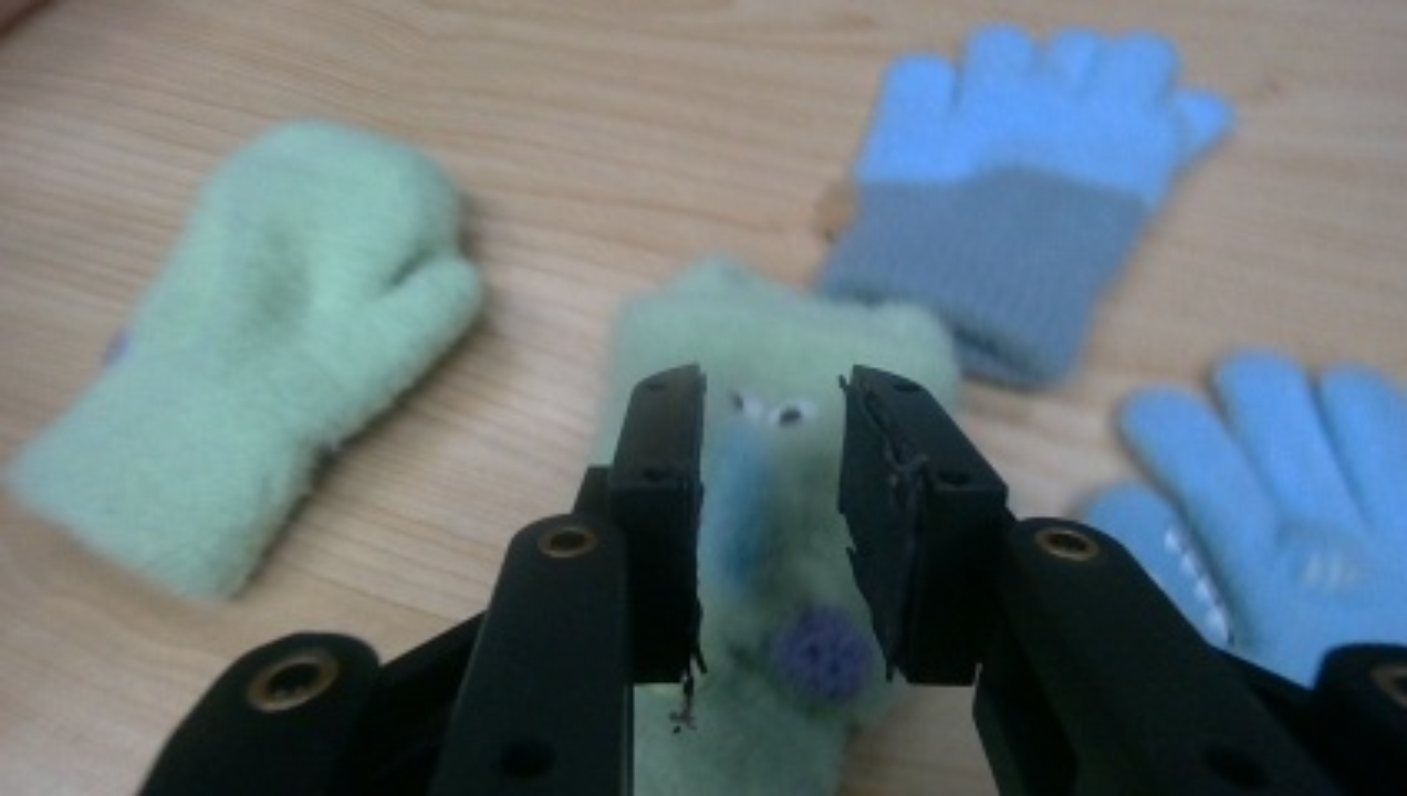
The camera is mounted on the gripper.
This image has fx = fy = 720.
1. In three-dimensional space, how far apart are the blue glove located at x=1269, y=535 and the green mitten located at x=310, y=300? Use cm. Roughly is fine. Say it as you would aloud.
twenty centimetres
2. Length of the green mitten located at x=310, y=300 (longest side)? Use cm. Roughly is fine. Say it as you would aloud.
eleven centimetres
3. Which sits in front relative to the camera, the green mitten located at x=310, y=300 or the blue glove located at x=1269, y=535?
the blue glove
